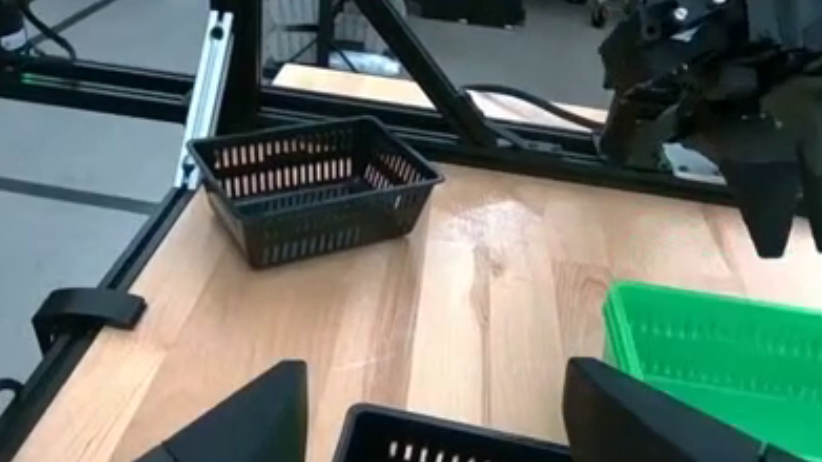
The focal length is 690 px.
The fingertips would draw even with the black basket seen at (320, 183) after a forward move of 44.1 centimetres.
Measured left/right from the fingertips, the green basket seen at (808, 376) sits 23.3 centimetres to the right.
To line up with the black basket seen at (320, 183), the gripper must shift left.
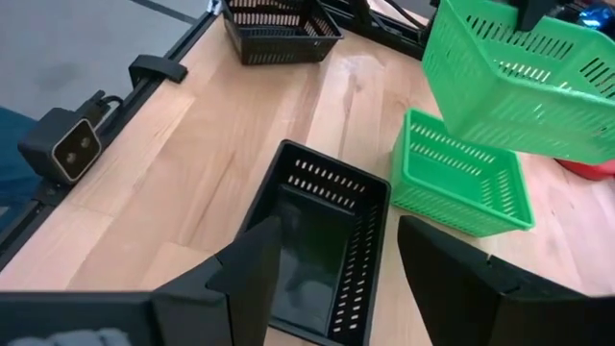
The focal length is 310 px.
The fingertips would draw even with the black basket seen at (289, 37) after a forward move of 33.9 centimetres.
Measured left/right from the fingertips, the black basket seen at (289, 37) sits 3.4 centimetres to the left.
To line up with the green basket seen at (522, 85), the gripper must shift right.
